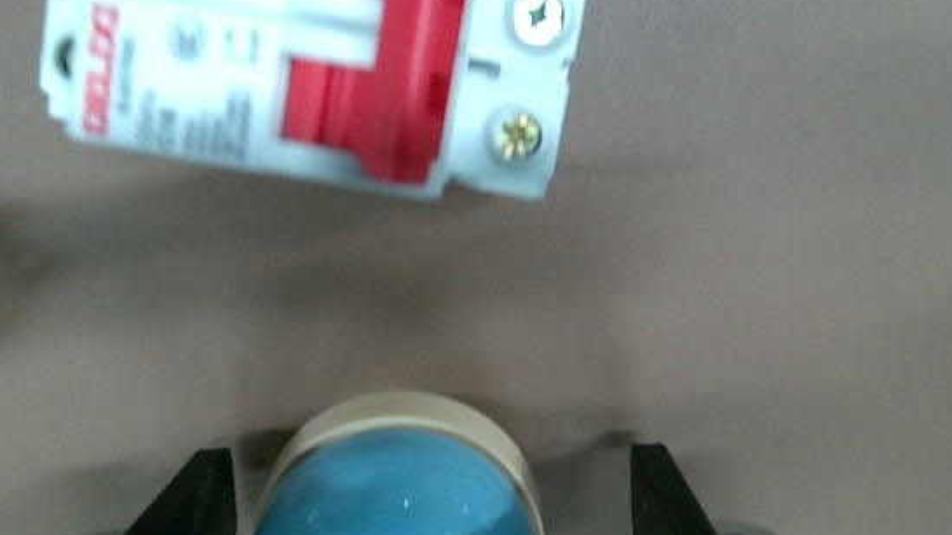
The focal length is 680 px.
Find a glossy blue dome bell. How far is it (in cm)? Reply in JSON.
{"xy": [396, 534], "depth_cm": 11.8}
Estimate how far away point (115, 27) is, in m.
0.074
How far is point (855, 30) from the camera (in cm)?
14.1
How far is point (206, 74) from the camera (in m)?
0.075
